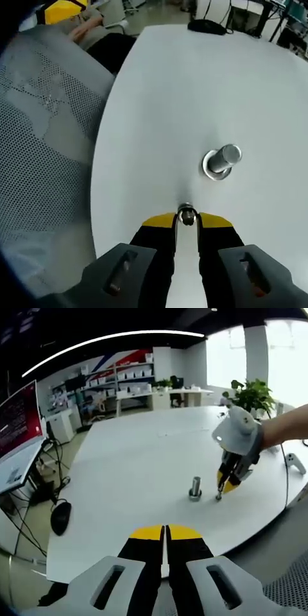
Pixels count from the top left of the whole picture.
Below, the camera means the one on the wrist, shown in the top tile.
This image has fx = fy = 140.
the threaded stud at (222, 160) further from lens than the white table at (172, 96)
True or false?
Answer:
false
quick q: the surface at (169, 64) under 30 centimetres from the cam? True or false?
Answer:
true
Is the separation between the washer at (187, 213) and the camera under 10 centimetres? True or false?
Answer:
false
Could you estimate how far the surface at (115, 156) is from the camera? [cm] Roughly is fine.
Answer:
19
